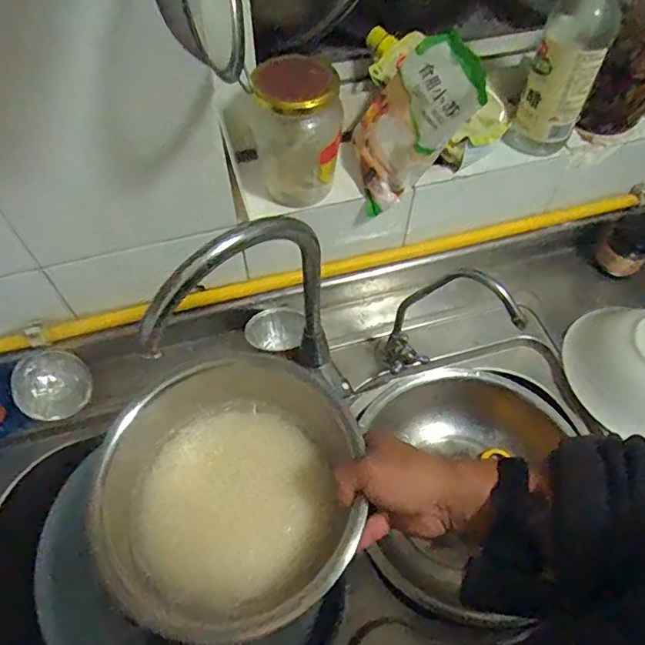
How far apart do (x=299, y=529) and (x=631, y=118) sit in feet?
1.95

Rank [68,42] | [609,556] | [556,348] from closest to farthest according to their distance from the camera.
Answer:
[609,556] → [68,42] → [556,348]

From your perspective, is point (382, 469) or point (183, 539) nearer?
point (382, 469)

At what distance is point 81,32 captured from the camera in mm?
374

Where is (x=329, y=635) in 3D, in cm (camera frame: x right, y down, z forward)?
(0.6, 30.5, 51.2)

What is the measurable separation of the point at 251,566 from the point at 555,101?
1.808 feet

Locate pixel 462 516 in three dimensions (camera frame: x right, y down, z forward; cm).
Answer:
(10.5, 14.6, 39.6)

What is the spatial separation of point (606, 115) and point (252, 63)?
42.0cm

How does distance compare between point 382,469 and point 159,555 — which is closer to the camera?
point 382,469

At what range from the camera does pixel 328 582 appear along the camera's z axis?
0.40 m

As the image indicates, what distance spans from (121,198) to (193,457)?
25.9 cm

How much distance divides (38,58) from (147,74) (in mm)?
75

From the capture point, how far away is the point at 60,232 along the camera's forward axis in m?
0.51

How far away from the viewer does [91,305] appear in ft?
1.97

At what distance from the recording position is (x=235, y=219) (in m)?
0.56

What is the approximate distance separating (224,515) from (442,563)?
222mm

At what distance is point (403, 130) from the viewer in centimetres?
55.0

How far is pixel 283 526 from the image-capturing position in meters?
0.48

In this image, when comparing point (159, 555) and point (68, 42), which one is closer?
point (68, 42)

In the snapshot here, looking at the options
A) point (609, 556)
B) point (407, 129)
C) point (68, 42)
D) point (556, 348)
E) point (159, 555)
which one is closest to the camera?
point (609, 556)

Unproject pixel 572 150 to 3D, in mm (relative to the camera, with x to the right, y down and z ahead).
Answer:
(296, -204, 623)

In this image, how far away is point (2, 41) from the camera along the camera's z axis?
36.7 centimetres

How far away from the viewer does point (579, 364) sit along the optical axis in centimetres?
61.5
